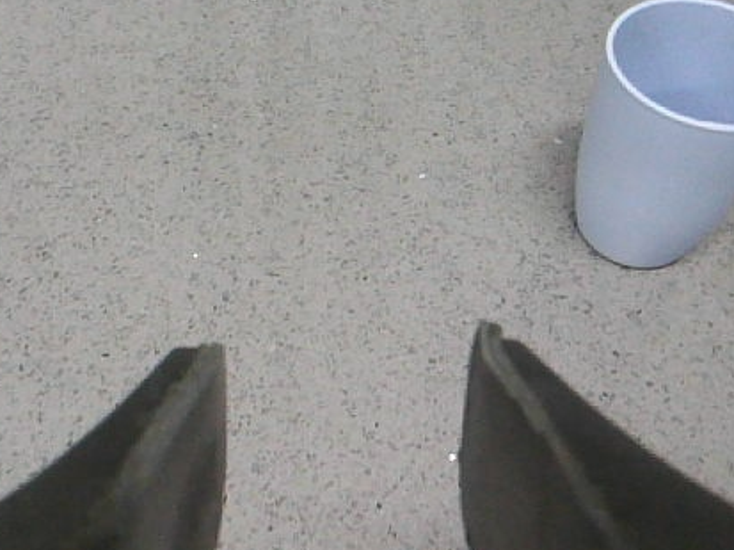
From the viewpoint of this photo, the blue cup located at (692, 132) is 0.315 m away.
The blue cup located at (692, 132) and pixel (240, 549) are 0.221 m apart.
Relative to the camera, pixel (240, 549) sits at a depth of 0.325 m.
